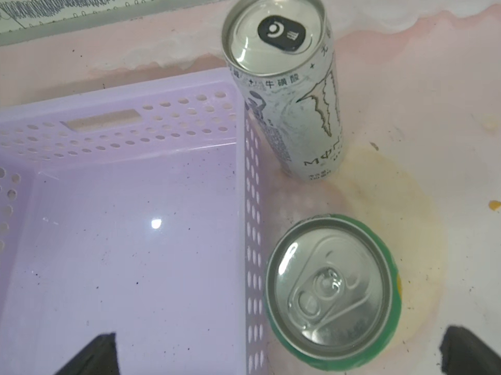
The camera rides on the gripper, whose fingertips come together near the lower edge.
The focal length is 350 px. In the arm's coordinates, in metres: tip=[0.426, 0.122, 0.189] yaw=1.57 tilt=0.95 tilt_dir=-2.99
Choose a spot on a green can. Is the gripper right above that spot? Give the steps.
Green can: pixel (332, 280)
Spot straight below the gripper: (307, 347)
Error right in the picture ≈ 0.012 m
Error up in the picture ≈ 0.025 m
Picture right, in the arm's axes = (cos(yaw), sin(yaw)) = (cos(1.57), sin(1.57)) = (0.001, 1.000)
Picture up, in the arm's axes = (-sin(yaw), cos(yaw)) = (-1.000, 0.001)
Move = error right × picture right + error up × picture up = 0.012 × (0.001, 1.000) + 0.025 × (-1.000, 0.001) = (-0.025, 0.012) m
New position = tip + move = (0.426, 0.122) + (-0.025, 0.012) = (0.401, 0.134) m
Length of the move = √((-0.025)² + 0.012²) = 0.028 m
Lined up (within 0.02 m)? 0.028 ≥ 0.02, so no
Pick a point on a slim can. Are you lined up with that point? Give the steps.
Slim can: pixel (277, 43)
Spot straight below the gripper: (307, 347)
Error right in the picture ≈ -0.006 m
Error up in the picture ≈ 0.122 m
Picture right, in the arm's axes = (cos(yaw), sin(yaw)) = (cos(1.57), sin(1.57)) = (0.001, 1.000)
Picture up, in the arm's axes = (-sin(yaw), cos(yaw)) = (-1.000, 0.001)
Move = error right × picture right + error up × picture up = -0.006 × (0.001, 1.000) + 0.122 × (-1.000, 0.001) = (-0.122, -0.006) m
New position = tip + move = (0.426, 0.122) + (-0.122, -0.006) = (0.304, 0.116) m
Length of the move = √((-0.122)² + (-0.006)²) = 0.122 m
Lined up (within 0.02 m)? 0.122 ≥ 0.02, so no
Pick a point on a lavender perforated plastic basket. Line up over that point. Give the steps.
Lavender perforated plastic basket: pixel (87, 228)
Spot straight below the gripper: (307, 347)
Error right in the picture ≈ -0.213 m
Error up in the picture ≈ 0.086 m
Picture right, in the arm's axes = (cos(yaw), sin(yaw)) = (cos(1.57), sin(1.57)) = (0.001, 1.000)
Picture up, in the arm's axes = (-sin(yaw), cos(yaw)) = (-1.000, 0.001)
Move = error right × picture right + error up × picture up = -0.213 × (0.001, 1.000) + 0.086 × (-1.000, 0.001) = (-0.086, -0.213) m
New position = tip + move = (0.426, 0.122) + (-0.086, -0.213) = (0.340, -0.091) m
Length of the move = √((-0.086)² + (-0.213)²) = 0.230 m
Lined up before the move (within 0.02 m)? 0.230 ≥ 0.02, so no
